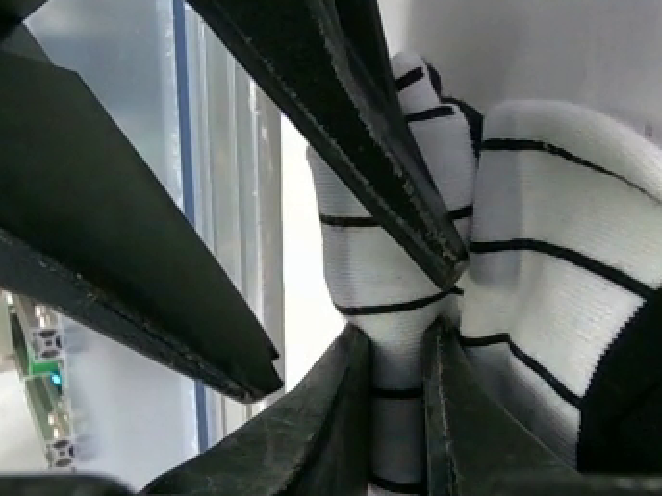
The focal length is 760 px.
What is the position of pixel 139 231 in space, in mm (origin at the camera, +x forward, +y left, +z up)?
(125, 30, 3)

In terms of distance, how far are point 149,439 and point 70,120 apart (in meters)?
0.375

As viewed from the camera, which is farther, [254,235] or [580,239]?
[254,235]

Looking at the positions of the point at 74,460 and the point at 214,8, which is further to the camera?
the point at 74,460

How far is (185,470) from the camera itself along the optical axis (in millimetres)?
83

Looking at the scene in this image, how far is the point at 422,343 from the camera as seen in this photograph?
0.135 metres

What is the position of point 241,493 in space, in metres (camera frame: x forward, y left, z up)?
(0.073, 0.008, -0.023)

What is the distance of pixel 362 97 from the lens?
0.331 ft

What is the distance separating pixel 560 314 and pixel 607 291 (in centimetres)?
1.1

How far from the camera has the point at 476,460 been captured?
0.081 m

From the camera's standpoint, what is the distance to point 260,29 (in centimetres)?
8.8

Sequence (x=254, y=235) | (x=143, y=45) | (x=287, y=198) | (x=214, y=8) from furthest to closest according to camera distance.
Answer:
(x=143, y=45) → (x=254, y=235) → (x=287, y=198) → (x=214, y=8)

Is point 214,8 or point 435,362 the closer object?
point 214,8

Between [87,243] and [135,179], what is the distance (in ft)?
0.085

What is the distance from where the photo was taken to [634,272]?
0.328 ft

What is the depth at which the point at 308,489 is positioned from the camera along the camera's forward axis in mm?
75

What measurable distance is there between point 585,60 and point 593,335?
0.144 ft

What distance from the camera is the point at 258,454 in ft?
0.285

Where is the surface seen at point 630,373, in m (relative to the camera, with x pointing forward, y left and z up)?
(0.101, -0.042, -0.018)

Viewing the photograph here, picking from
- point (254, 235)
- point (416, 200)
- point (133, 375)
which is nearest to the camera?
point (416, 200)

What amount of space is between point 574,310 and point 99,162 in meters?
0.079

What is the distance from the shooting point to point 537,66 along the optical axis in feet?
0.415

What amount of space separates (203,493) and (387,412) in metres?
0.066
